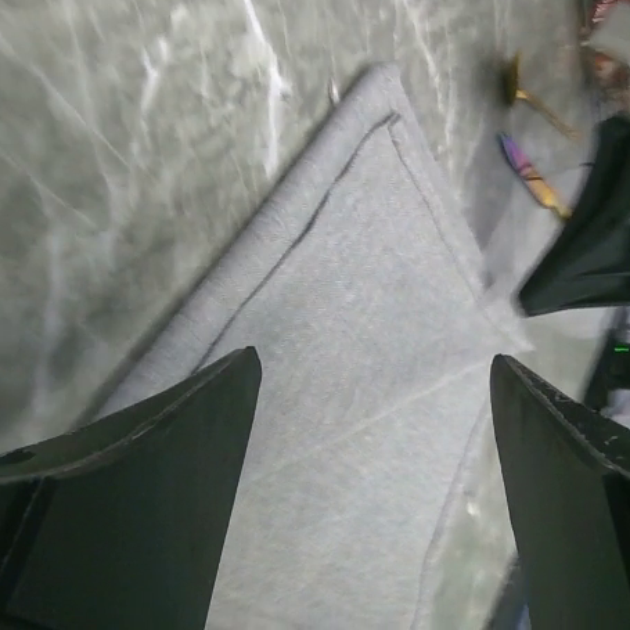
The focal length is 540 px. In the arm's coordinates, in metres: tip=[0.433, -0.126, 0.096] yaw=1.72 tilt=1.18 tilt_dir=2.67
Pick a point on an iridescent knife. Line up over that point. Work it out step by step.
Iridescent knife: at (544, 194)
Going straight down, the gripper lands at: (193, 343)
Error right in the picture ≈ 0.350 m
Error up in the picture ≈ 0.102 m
Picture right, in the arm's axes = (cos(yaw), sin(yaw)) = (cos(1.72), sin(1.72)) = (-0.149, 0.989)
Picture up, in the arm's axes = (-sin(yaw), cos(yaw)) = (-0.989, -0.149)
Move = error right × picture right + error up × picture up = 0.350 × (-0.149, 0.989) + 0.102 × (-0.989, -0.149) = (-0.153, 0.331) m
Target = tip + move = (0.433, -0.126) + (-0.153, 0.331) = (0.280, 0.205) m
Length of the move = √((-0.153)² + 0.331²) = 0.365 m
Already lined up (within 0.02 m)? 0.365 ≥ 0.02, so no
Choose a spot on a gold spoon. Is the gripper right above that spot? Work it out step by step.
Gold spoon: at (514, 93)
Going straight down, the gripper lands at: (193, 343)
Error right in the picture ≈ 0.269 m
Error up in the picture ≈ 0.167 m
Picture right, in the arm's axes = (cos(yaw), sin(yaw)) = (cos(1.72), sin(1.72)) = (-0.149, 0.989)
Picture up, in the arm's axes = (-sin(yaw), cos(yaw)) = (-0.989, -0.149)
Move = error right × picture right + error up × picture up = 0.269 × (-0.149, 0.989) + 0.167 × (-0.989, -0.149) = (-0.205, 0.241) m
Target = tip + move = (0.433, -0.126) + (-0.205, 0.241) = (0.228, 0.115) m
Length of the move = √((-0.205)² + 0.241²) = 0.316 m
Lined up (within 0.02 m)? 0.316 ≥ 0.02, so no
